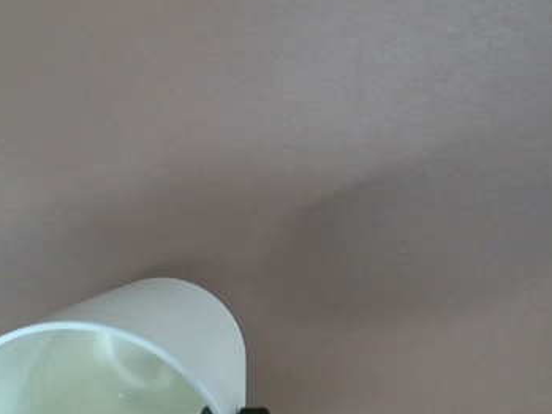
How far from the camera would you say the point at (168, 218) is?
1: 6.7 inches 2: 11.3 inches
2: 11.3 inches

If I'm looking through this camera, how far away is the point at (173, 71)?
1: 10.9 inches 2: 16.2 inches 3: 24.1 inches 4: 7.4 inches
1: 10.9 inches

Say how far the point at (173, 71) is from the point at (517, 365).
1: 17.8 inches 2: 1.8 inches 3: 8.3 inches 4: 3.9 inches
3: 8.3 inches

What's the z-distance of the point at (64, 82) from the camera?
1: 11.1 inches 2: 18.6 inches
1: 11.1 inches

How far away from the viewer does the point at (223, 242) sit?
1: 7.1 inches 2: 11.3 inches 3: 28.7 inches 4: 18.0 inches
2: 11.3 inches

